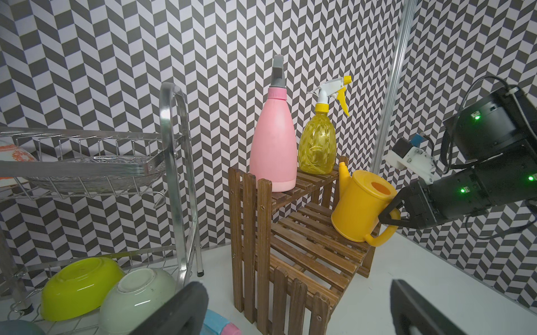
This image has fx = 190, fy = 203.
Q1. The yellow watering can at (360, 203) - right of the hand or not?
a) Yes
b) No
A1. a) Yes

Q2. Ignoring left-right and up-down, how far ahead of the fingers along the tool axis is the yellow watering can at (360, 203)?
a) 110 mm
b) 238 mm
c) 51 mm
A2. b) 238 mm

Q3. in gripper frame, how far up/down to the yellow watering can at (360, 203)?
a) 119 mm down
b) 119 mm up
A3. a) 119 mm down

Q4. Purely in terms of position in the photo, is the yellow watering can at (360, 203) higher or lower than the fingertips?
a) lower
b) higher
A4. b) higher

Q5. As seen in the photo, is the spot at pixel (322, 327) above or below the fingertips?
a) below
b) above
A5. a) below

